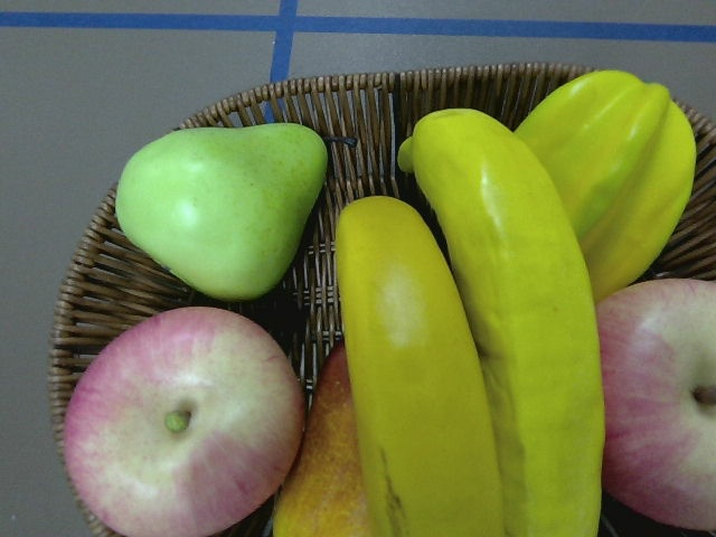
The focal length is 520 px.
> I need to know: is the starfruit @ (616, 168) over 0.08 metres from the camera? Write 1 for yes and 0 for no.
1
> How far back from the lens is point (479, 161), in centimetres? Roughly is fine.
About 17 centimetres.
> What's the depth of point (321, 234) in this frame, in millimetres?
Depth: 258 millimetres.
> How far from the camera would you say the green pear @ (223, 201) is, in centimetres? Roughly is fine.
Maybe 19 centimetres.
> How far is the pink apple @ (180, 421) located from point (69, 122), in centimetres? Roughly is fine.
Roughly 21 centimetres in a straight line.
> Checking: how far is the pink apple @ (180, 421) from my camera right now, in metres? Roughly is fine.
0.17 metres from the camera.
